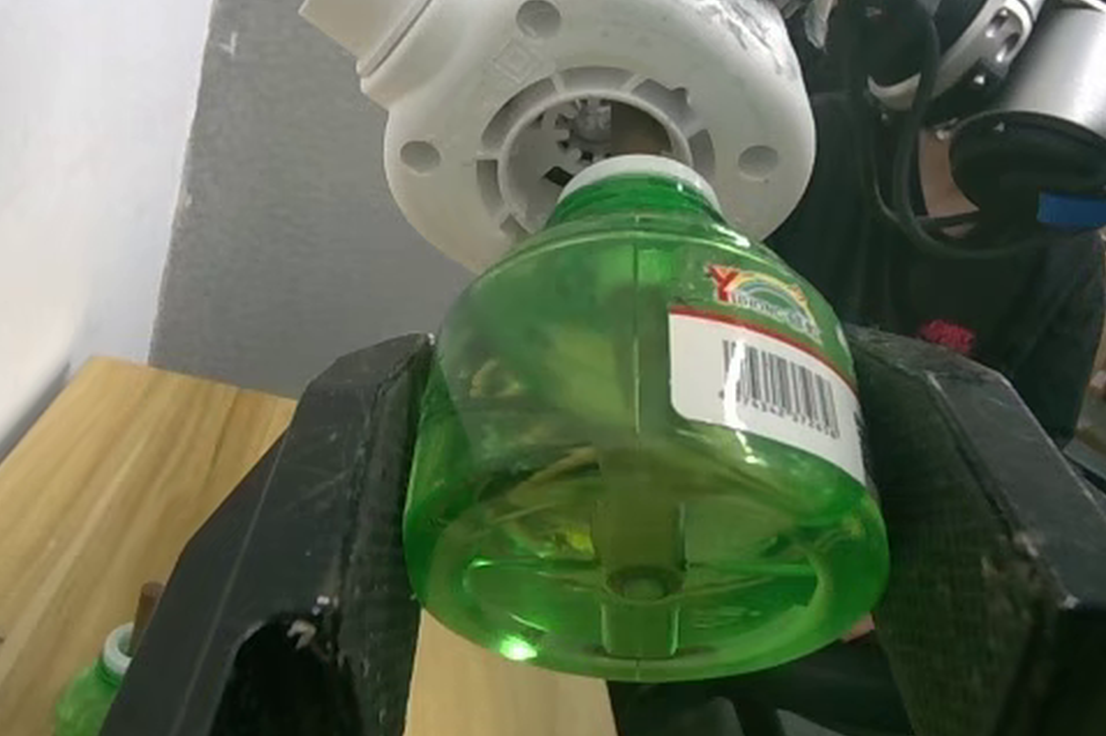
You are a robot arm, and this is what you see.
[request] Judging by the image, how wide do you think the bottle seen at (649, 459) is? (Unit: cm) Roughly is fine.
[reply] 4 cm
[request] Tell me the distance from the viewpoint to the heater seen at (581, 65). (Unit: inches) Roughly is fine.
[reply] 5 in
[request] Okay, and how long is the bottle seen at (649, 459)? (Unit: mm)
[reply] 53 mm
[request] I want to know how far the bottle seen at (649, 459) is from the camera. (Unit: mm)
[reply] 64 mm
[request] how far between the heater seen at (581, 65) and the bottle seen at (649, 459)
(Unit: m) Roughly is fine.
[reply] 0.07 m
